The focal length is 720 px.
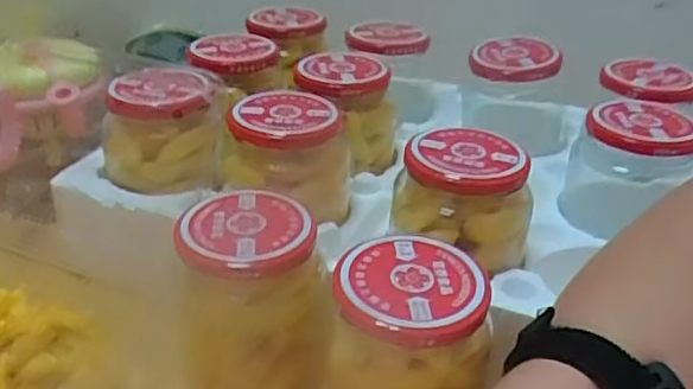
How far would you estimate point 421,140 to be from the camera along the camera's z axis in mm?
423

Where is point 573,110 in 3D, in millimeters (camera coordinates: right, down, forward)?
(199, -73, 631)

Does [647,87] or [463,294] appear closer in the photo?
[463,294]

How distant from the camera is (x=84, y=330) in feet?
1.414

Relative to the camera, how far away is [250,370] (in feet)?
1.213

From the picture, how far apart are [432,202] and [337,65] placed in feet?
0.576

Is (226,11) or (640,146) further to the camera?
(226,11)

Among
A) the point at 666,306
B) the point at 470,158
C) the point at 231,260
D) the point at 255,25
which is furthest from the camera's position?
the point at 255,25

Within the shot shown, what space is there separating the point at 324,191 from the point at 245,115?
2.70 inches

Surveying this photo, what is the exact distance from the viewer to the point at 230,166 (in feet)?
1.503

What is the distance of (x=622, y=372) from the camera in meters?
0.286

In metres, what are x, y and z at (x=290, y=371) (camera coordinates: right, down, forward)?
(-0.030, 0.093, 0.379)

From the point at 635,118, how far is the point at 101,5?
0.579 meters

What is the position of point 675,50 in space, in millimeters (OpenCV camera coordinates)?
(309, -135, 678)

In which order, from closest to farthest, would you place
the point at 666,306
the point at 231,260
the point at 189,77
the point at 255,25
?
1. the point at 666,306
2. the point at 231,260
3. the point at 189,77
4. the point at 255,25

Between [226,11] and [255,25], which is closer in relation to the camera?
[255,25]

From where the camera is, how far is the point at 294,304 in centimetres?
36.5

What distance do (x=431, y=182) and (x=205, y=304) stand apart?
0.138m

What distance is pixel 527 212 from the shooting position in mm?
424

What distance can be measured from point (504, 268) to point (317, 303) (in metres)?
0.115

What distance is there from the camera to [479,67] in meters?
0.562

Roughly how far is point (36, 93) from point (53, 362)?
221 millimetres

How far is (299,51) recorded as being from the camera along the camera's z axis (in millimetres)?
643
